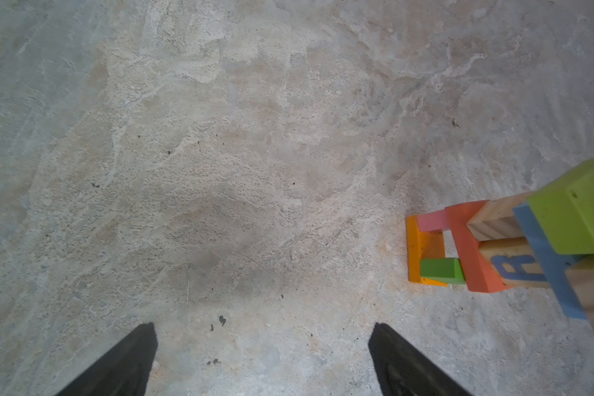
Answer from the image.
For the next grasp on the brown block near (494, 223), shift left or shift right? right
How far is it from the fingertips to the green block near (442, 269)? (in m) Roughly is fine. 0.17 m
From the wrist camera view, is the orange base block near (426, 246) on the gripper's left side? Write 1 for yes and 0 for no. 0
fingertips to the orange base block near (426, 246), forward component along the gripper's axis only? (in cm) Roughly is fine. 11 cm
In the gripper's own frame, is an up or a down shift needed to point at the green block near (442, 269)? down
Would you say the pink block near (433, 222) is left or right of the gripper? right
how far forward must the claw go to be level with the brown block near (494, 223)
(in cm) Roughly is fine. 6 cm
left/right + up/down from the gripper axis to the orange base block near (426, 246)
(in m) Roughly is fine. right: 0.15 m and down: 0.04 m
